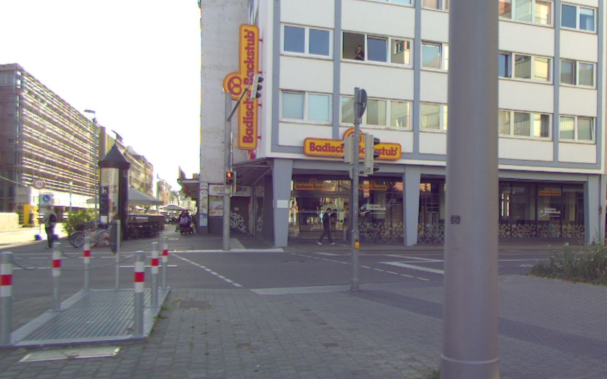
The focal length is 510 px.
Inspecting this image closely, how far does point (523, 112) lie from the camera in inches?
995

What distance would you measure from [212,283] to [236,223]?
2521cm

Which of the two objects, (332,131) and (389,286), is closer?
(389,286)

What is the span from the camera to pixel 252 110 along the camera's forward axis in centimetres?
2451

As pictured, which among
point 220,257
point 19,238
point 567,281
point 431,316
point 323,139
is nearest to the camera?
point 431,316

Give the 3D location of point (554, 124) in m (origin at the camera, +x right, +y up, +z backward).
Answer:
(12.90, 3.23, -24.89)

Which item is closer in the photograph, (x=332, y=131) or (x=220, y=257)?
(x=220, y=257)

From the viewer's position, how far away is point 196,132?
118ft

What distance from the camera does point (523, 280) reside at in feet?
37.1

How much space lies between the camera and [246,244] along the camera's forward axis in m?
22.9

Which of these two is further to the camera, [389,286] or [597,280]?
[389,286]

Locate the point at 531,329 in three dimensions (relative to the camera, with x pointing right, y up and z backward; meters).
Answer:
(3.47, -2.05, -7.28)

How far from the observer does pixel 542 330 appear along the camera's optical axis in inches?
278

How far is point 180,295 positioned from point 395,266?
21.2 feet

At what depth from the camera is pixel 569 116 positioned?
2520 cm

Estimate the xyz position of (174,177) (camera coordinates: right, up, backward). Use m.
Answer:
(-8.51, 0.73, -35.61)

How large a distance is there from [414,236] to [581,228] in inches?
390

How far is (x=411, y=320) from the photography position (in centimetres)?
816

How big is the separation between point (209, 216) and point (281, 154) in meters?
15.4

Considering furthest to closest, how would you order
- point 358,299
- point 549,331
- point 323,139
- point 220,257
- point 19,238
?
point 19,238, point 323,139, point 220,257, point 358,299, point 549,331

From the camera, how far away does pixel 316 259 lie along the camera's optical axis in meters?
17.3

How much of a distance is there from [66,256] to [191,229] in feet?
51.9

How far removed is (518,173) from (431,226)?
19.5 feet
